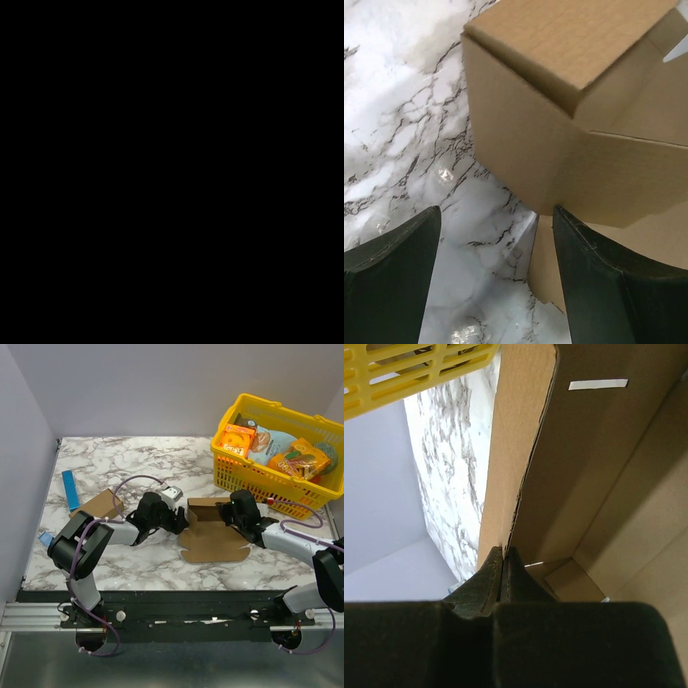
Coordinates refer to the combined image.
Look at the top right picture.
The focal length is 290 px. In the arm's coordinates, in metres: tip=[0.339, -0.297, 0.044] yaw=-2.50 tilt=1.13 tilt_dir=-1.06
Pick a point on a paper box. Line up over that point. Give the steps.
Paper box: at (524, 139)
Where the gripper would land: (486, 218)
Offset right in the picture ≈ 0.002 m
Offset up in the picture ≈ 0.026 m
Picture right, in the arm's axes = (cos(yaw), sin(yaw)) = (cos(-2.50), sin(-2.50)) = (-0.801, -0.598)
Picture up, in the arm's axes = (-sin(yaw), cos(yaw)) = (0.598, -0.801)
Move = offset right * picture right + offset up * picture up = 0.002 * (-0.801, -0.598) + 0.026 * (0.598, -0.801) = (0.014, -0.022) m
New position = tip + move = (0.339, -0.297) + (0.014, -0.022) = (0.353, -0.319) m
Length of the move = sqrt(0.014^2 + (-0.022)^2) = 0.026 m
Lined up to begin with (within 0.02 m)? 0.026 >= 0.02, so no
